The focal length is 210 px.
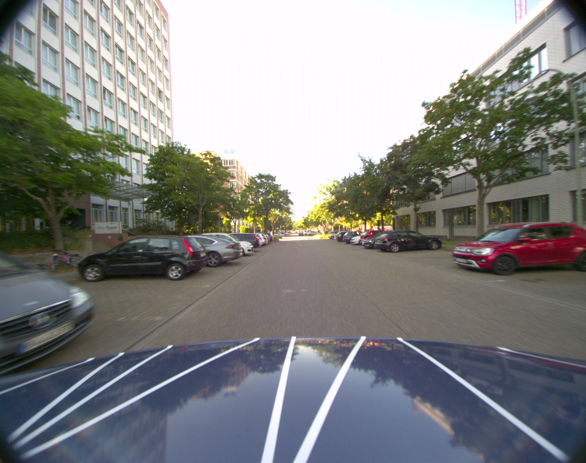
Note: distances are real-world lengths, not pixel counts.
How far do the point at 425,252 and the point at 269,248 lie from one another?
1354 centimetres

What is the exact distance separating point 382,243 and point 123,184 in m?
25.0

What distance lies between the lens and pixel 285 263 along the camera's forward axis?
10.8 metres

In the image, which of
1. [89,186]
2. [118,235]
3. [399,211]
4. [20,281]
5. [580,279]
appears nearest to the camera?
[20,281]

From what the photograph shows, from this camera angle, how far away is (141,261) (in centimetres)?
648

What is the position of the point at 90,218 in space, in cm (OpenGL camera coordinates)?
(-2100, 154, -2125)

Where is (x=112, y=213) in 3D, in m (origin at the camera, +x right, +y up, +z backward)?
(-21.33, 2.40, -24.22)

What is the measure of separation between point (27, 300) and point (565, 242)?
1225cm

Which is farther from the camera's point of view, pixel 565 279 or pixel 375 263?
pixel 375 263

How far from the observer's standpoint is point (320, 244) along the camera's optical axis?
24214 millimetres

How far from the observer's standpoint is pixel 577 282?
5771mm

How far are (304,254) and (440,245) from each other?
8939 mm

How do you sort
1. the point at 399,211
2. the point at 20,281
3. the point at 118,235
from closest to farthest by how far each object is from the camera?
the point at 20,281
the point at 118,235
the point at 399,211

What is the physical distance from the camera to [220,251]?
9.15 m

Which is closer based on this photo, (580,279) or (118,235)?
(580,279)

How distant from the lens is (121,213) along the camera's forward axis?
25.1 metres

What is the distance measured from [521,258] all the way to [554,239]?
1.76 meters

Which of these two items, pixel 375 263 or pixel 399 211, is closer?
pixel 375 263

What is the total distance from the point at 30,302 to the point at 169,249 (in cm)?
425

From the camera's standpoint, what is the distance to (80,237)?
13586mm

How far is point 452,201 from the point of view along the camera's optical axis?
23023 millimetres

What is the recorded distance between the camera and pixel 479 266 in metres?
6.61

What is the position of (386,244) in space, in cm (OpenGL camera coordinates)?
(601, -68, -1335)
